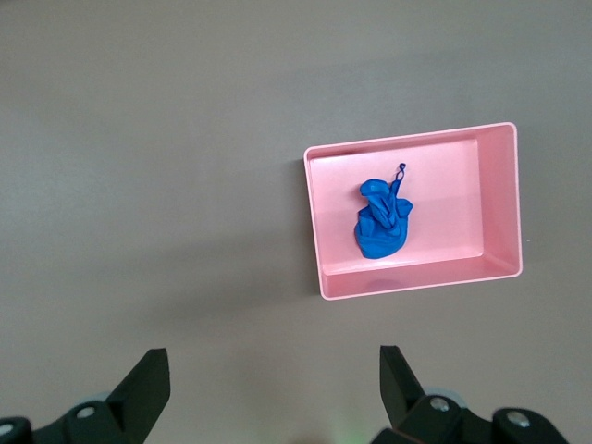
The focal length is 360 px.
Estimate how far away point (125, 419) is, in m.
0.114
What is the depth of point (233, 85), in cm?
61.6
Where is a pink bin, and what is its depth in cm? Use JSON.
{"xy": [461, 173], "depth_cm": 63.7}
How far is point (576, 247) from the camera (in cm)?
65.5
